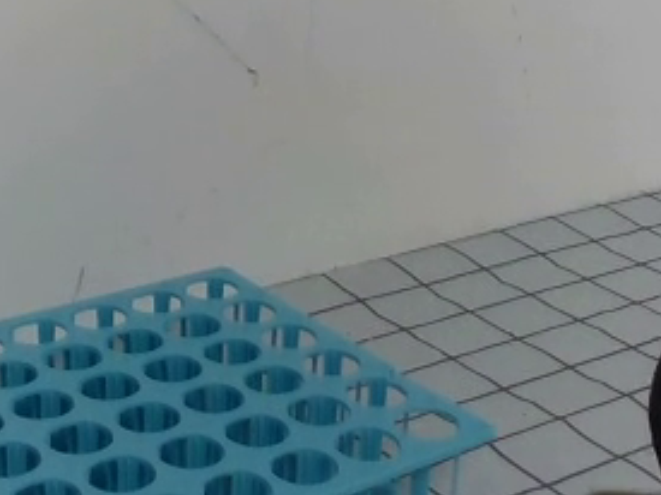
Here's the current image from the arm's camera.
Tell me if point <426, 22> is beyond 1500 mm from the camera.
No

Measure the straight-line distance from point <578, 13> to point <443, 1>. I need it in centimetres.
Looks like 12.0 cm.

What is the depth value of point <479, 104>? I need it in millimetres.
That's 932 mm.

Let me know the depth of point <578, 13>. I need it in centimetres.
Roughly 95.6 cm.

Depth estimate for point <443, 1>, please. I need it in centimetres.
Looks like 88.0 cm.

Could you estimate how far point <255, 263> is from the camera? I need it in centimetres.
Around 86.6 cm.

